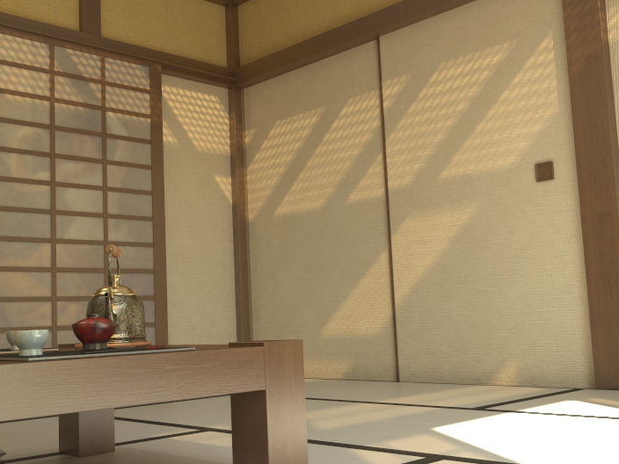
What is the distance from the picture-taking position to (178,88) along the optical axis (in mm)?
5727

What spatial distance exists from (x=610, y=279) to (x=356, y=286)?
5.67 feet

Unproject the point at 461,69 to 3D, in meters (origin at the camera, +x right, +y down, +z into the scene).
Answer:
(0.90, -0.96, 4.70)

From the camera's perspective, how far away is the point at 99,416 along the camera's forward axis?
245 centimetres

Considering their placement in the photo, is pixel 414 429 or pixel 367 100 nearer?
pixel 414 429

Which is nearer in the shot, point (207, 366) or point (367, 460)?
point (207, 366)

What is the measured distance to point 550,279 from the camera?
167 inches

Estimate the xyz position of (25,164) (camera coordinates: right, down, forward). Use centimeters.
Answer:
(-174, -41, 468)

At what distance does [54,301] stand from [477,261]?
2550mm

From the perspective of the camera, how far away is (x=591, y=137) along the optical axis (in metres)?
4.05

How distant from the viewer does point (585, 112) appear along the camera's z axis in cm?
408

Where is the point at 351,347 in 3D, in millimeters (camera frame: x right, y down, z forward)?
(276, 770, 5221)

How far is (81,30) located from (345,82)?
5.98 feet

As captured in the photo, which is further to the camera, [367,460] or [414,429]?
[414,429]

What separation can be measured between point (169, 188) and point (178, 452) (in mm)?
3349

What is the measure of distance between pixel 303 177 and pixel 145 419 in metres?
2.68

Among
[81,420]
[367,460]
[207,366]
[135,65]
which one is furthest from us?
[135,65]

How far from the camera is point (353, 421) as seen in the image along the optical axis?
303cm

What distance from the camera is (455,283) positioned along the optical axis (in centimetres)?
466

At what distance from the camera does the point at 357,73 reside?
530cm

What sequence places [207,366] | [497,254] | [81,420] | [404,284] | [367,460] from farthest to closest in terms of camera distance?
[404,284] > [497,254] > [81,420] > [367,460] > [207,366]

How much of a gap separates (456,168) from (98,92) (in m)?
2.38

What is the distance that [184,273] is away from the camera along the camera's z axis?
5.58m
